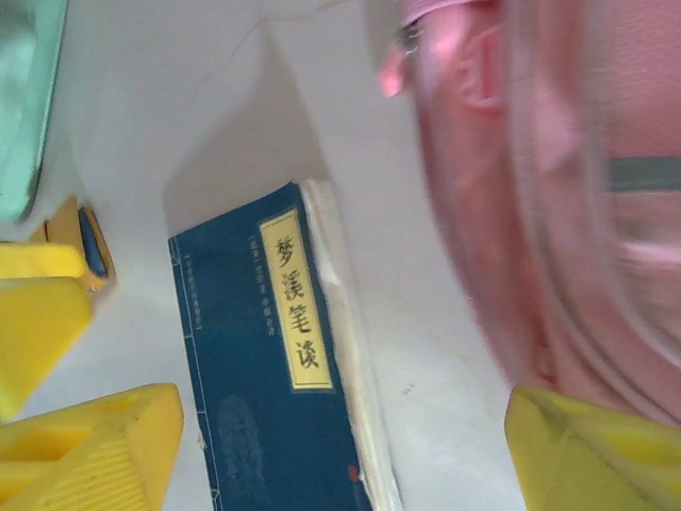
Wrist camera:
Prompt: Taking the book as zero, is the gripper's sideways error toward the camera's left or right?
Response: right

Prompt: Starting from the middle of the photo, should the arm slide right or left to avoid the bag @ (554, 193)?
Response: left

